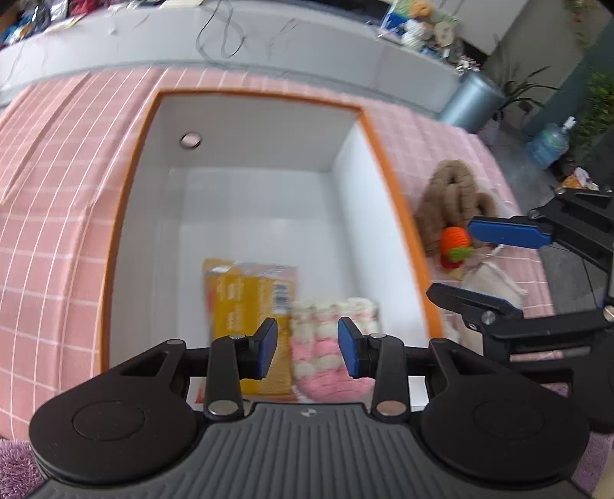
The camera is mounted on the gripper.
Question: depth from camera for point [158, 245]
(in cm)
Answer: 27.3cm.

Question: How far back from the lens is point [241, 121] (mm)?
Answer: 279mm.

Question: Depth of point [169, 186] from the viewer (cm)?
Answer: 30.7cm.

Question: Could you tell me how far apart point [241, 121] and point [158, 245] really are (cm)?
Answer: 15.8cm.

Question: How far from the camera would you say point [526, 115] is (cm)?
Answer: 158.8cm.

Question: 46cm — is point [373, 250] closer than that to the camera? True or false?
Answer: True.

